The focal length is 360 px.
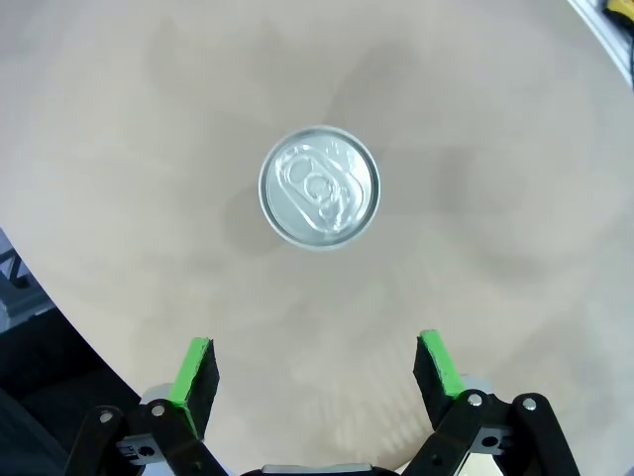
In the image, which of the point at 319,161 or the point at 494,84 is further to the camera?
the point at 494,84

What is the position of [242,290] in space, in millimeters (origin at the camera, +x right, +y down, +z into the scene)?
(-62, 38, 296)

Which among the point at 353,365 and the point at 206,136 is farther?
the point at 353,365

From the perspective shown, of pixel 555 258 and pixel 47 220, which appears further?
pixel 47 220

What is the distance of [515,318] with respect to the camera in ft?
0.94

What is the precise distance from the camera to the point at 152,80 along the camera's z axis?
0.27 m

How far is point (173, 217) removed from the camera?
0.944 ft

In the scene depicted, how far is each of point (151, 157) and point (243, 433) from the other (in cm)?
27.9

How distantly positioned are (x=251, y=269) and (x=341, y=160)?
0.17m

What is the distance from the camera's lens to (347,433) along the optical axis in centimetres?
31.8

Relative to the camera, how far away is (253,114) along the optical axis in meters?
0.27

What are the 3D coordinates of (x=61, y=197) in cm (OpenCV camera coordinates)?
(-25.1, -4.6, 29.1)

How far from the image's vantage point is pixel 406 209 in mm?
276

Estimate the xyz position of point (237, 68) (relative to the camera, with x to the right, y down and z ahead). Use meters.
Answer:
(-0.064, -0.141, 0.262)

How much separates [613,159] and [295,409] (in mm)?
391

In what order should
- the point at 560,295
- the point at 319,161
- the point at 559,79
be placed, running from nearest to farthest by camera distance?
the point at 319,161 → the point at 559,79 → the point at 560,295

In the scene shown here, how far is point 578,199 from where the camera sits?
0.26 metres

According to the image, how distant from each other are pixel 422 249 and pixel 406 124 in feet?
0.33

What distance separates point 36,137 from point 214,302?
0.853 ft

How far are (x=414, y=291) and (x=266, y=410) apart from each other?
178 millimetres

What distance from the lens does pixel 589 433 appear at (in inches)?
12.18

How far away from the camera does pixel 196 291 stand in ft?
0.98

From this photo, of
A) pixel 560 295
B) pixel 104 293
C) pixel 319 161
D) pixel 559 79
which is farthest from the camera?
pixel 104 293
